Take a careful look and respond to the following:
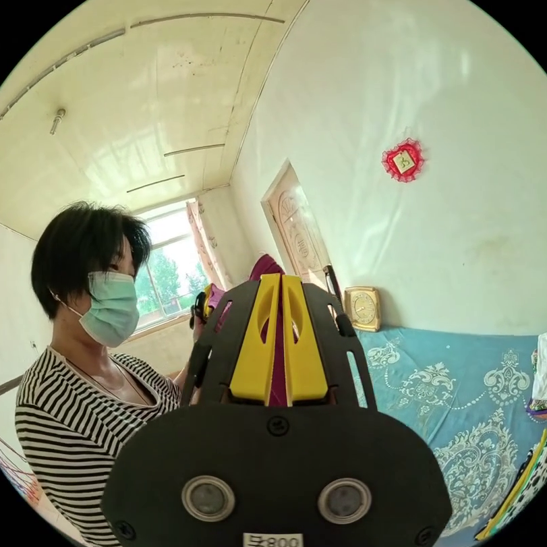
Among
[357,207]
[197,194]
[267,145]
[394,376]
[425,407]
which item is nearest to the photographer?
[425,407]

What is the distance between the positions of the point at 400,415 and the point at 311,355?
1.016m

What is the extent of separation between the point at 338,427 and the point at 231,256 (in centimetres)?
427.5

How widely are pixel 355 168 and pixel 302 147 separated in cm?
75.1

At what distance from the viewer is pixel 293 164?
6.531 ft

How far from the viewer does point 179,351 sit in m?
3.632

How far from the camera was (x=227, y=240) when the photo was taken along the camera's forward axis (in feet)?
13.811

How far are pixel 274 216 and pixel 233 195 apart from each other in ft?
6.139

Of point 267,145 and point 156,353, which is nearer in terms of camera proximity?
point 267,145

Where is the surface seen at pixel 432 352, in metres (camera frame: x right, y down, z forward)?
(1.015, 0.497, 0.883)

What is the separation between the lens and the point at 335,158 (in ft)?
4.700

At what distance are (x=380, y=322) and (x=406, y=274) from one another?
0.509m

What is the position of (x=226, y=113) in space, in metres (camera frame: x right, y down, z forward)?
(-0.680, -2.294, 2.112)

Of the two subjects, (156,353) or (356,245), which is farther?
(156,353)

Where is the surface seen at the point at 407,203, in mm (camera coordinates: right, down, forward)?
(898, -481, 1032)

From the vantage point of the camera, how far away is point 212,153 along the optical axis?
9.750ft

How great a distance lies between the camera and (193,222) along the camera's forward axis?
13.059 ft

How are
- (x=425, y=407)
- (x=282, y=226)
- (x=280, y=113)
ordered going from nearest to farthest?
(x=425, y=407) → (x=280, y=113) → (x=282, y=226)

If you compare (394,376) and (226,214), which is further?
(226,214)

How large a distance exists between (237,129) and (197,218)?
216.0 centimetres

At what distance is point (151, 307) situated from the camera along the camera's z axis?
3.763 metres

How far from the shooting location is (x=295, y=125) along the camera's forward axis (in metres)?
1.686

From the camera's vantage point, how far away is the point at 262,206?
316.8 centimetres
